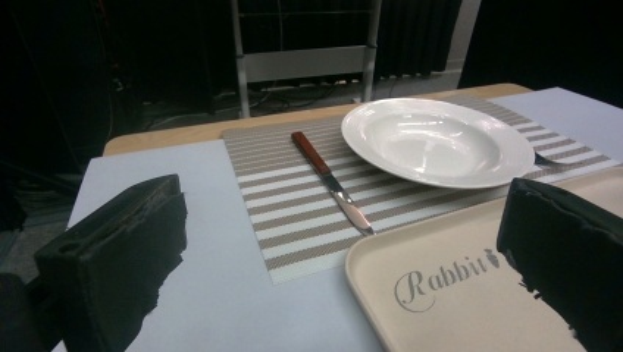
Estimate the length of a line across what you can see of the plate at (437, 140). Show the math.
Actual size: about 20.8 cm
Opposite edges: (341, 124), (534, 162)
Size in the image = sqrt((534 - 341)^2 + (162 - 124)^2) = 197 px
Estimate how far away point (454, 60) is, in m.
2.694
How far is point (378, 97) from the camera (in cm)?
222.2
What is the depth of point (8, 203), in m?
1.122
